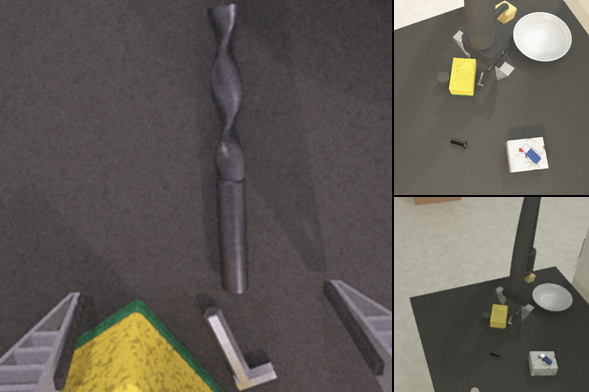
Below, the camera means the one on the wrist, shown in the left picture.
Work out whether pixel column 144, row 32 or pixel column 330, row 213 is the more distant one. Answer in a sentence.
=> As for pixel column 144, row 32 and pixel column 330, row 213, the farther away is pixel column 330, row 213.
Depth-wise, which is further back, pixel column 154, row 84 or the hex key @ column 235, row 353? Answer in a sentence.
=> Depth comparison of pixel column 154, row 84 and the hex key @ column 235, row 353: the farther is the hex key @ column 235, row 353.
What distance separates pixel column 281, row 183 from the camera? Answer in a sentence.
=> In camera coordinates, pixel column 281, row 183 has a depth of 12.8 cm.
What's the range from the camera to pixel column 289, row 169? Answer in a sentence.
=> The camera is separated from pixel column 289, row 169 by 12.6 cm.
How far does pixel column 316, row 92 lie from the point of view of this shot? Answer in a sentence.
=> The estimated depth of pixel column 316, row 92 from the camera is 11.8 cm.
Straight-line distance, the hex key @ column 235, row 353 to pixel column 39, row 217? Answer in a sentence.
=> The hex key @ column 235, row 353 and pixel column 39, row 217 sit about 8.5 cm from each other.
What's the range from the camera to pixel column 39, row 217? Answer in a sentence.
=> The distance between the lens and pixel column 39, row 217 is 12.6 cm.
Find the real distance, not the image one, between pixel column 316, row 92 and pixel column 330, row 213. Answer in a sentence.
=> The distance from pixel column 316, row 92 to pixel column 330, row 213 is 4.1 cm.
